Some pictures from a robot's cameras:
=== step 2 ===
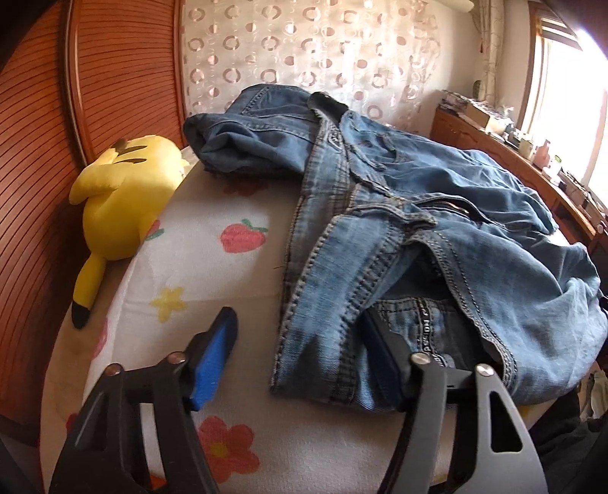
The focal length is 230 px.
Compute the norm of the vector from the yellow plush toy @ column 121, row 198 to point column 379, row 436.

~46.0 cm

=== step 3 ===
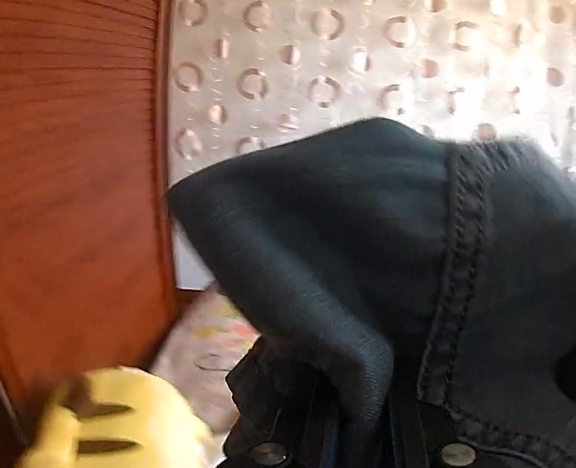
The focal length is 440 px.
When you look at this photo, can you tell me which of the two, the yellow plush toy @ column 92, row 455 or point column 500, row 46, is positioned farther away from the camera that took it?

Point column 500, row 46 is more distant.

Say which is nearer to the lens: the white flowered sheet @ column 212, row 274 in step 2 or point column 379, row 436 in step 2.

That would be point column 379, row 436 in step 2.

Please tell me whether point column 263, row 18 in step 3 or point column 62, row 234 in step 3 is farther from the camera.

Point column 263, row 18 in step 3, I'd say.

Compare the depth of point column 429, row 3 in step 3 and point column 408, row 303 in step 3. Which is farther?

That's point column 429, row 3 in step 3.

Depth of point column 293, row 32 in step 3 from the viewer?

About 178.9 cm from the camera.

